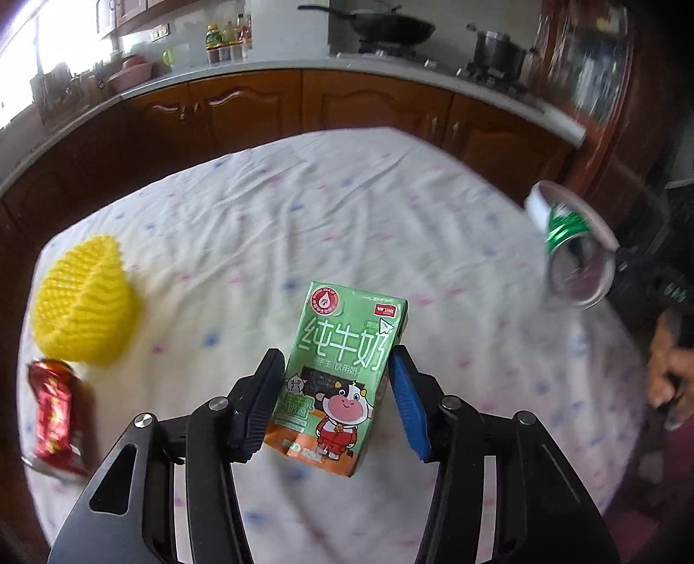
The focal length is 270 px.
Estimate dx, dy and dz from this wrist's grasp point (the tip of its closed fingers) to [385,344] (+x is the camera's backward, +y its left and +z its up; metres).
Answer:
(0.021, -0.022, 0.009)

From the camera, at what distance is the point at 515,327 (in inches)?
7.51

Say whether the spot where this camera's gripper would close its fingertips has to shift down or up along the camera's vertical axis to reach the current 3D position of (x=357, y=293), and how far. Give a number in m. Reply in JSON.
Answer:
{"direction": "up", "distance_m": 0.030}

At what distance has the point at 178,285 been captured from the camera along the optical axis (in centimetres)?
20.2

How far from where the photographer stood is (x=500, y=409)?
0.15 m

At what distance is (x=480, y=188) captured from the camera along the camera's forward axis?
323mm

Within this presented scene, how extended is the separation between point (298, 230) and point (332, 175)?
0.363ft

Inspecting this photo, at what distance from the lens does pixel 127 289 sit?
0.599 ft

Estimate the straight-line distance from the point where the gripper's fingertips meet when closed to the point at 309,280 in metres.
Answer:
0.09

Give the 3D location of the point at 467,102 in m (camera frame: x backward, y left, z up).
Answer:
(-0.575, -0.390, 0.531)

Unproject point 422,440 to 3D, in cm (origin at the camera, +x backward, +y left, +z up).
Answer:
(-6.7, -2.6, -4.6)

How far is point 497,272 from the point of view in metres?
0.23

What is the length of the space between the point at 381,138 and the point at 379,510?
0.47 meters

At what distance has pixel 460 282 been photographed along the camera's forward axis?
0.715 feet

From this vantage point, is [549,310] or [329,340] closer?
[329,340]

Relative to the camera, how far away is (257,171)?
31.6cm

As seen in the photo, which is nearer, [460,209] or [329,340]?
[329,340]

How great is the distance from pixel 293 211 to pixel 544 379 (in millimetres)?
284

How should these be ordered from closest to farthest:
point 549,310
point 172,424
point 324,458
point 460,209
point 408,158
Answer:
point 172,424, point 324,458, point 549,310, point 460,209, point 408,158

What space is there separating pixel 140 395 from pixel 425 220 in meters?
0.30

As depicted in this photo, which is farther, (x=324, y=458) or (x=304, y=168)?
(x=304, y=168)

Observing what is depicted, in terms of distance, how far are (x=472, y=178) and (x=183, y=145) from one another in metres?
1.09

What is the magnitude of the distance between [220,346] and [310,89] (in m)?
0.81

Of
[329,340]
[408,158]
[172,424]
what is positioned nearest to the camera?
[172,424]

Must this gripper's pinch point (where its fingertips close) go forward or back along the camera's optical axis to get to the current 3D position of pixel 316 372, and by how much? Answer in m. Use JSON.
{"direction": "back", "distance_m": 0.019}

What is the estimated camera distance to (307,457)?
0.10 metres

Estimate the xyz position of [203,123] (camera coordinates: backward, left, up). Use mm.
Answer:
(-804, 504, 619)
